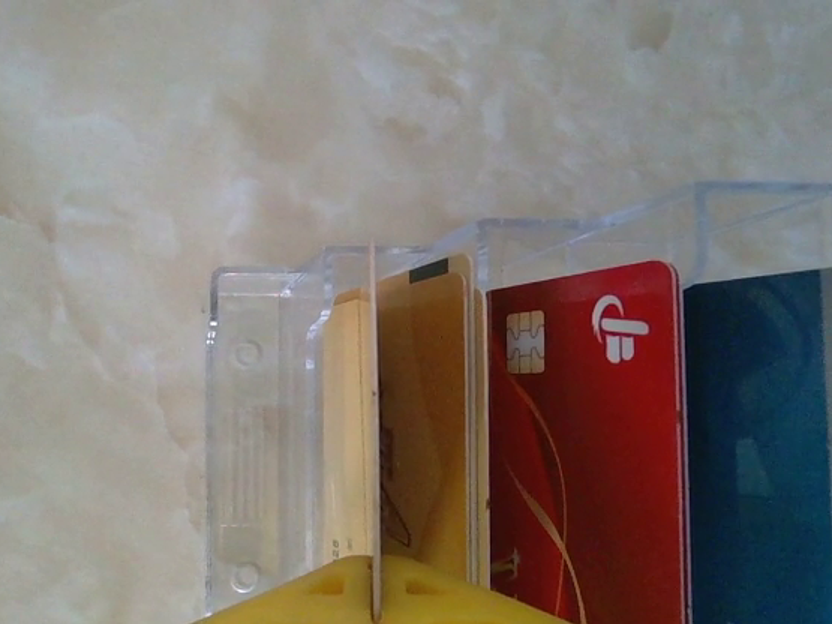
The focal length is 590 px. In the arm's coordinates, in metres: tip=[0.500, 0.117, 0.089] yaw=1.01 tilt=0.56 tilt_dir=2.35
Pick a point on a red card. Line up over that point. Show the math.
Red card: at (585, 345)
Going straight down, the gripper lands at: (337, 522)
Error right in the image: about 0.034 m
Error up in the image: about 0.039 m
Image right, in the arm's axes = (cos(yaw), sin(yaw)) = (cos(1.01), sin(1.01)) = (0.532, 0.847)
Image up, in the arm's axes = (-sin(yaw), cos(yaw)) = (-0.847, 0.532)
Move = error right * image right + error up * image up = 0.034 * (0.532, 0.847) + 0.039 * (-0.847, 0.532) = (-0.015, 0.050) m
Goal = tip + move = (0.500, 0.117) + (-0.015, 0.050) = (0.485, 0.167) m
Distance to move = sqrt((-0.015)^2 + 0.050^2) = 0.052 m
Already lined up (within 0.02 m)? 0.052 >= 0.02, so no
